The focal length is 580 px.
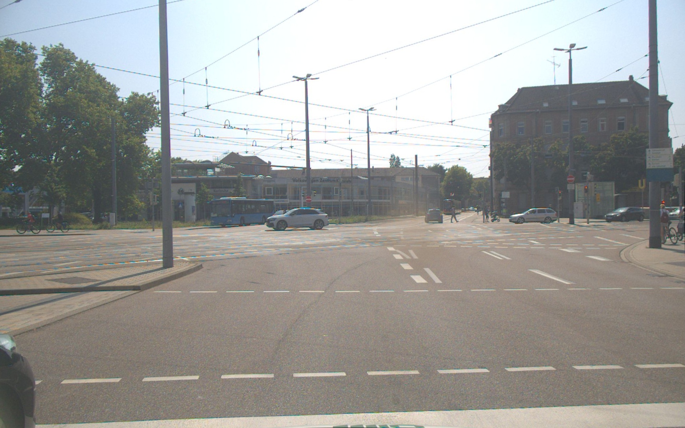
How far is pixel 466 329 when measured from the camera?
7.68 meters

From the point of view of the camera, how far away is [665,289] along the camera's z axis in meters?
11.7

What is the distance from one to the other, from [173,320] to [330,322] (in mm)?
2215

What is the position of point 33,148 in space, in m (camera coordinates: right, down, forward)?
(-32.57, -6.15, 59.51)

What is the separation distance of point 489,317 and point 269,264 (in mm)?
8995

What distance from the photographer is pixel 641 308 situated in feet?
30.7

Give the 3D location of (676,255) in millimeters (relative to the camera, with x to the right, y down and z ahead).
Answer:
(10680, 1406, 18713)

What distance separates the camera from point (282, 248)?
74.3 ft

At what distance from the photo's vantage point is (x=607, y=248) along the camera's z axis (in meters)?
22.9

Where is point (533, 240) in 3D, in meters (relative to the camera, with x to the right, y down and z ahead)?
(8.61, 1.35, 26.75)

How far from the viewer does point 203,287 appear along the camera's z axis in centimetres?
1167

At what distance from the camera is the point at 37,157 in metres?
62.9

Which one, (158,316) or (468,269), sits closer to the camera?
(158,316)

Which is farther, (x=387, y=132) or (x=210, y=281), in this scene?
(x=387, y=132)

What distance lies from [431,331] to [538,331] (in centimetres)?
144

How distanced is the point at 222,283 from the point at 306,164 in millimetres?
43822

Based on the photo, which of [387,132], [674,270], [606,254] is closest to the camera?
[674,270]

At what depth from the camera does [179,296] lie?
10491mm

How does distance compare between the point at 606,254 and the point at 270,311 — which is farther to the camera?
the point at 606,254

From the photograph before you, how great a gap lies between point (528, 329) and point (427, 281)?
5319 millimetres

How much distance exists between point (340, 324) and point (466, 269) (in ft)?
27.5

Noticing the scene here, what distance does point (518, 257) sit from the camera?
19008 mm

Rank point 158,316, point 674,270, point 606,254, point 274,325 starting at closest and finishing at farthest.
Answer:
point 274,325, point 158,316, point 674,270, point 606,254
